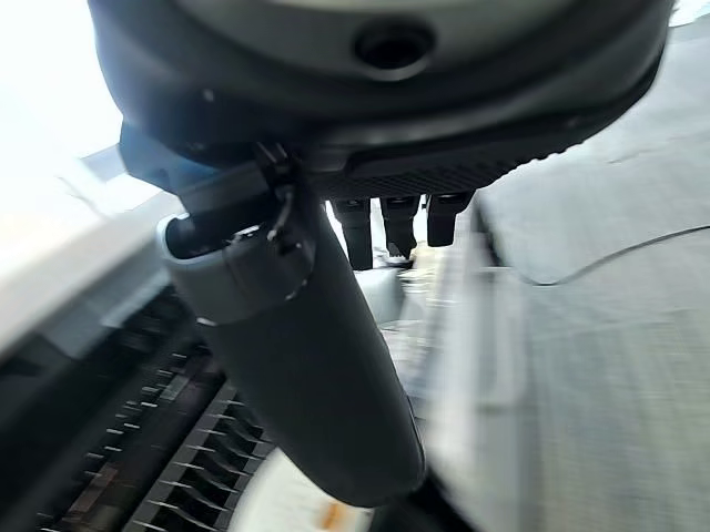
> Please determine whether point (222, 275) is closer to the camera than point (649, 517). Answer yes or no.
Yes
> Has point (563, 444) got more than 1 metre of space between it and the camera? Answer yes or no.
No
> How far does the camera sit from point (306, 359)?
0.074 metres
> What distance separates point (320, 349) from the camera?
0.074 metres
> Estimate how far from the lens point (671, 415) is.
0.589 metres
